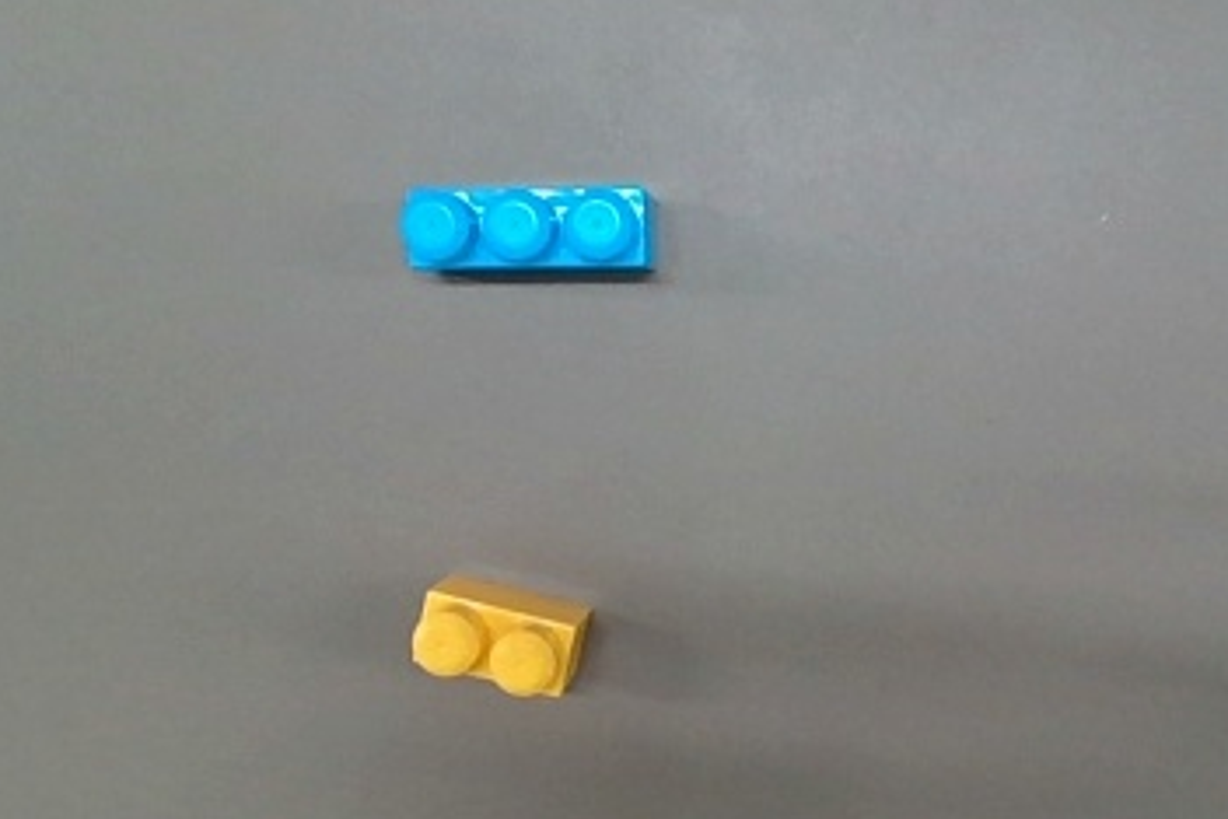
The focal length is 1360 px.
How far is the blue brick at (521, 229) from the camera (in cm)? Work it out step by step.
True size ~ 9.5 cm
Opposite edges: (404, 229), (652, 229)
Size in the image = 652 - 404 = 248 px
Depth = focal length * true size / size in the image = 1360 * 9.5 / 248 = 52.1 cm
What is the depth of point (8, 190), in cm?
57.5
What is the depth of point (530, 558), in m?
0.585
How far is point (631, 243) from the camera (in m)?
0.531
